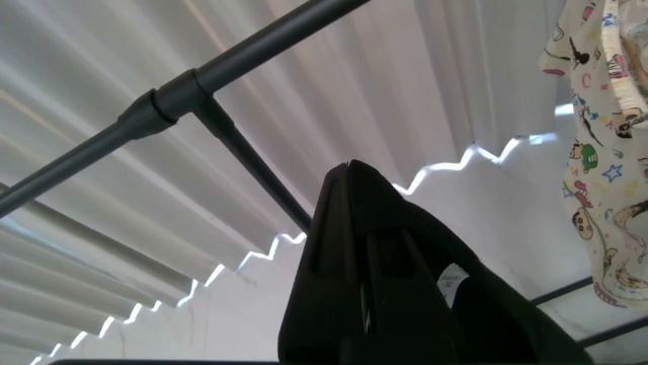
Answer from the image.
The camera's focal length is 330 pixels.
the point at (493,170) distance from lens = 133 cm
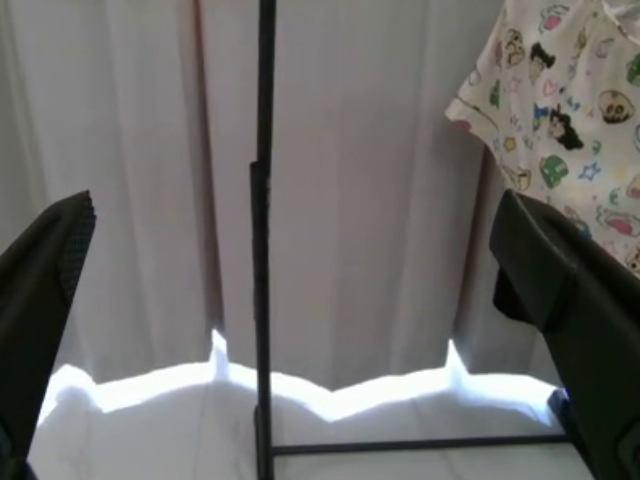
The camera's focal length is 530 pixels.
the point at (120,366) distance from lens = 132 cm
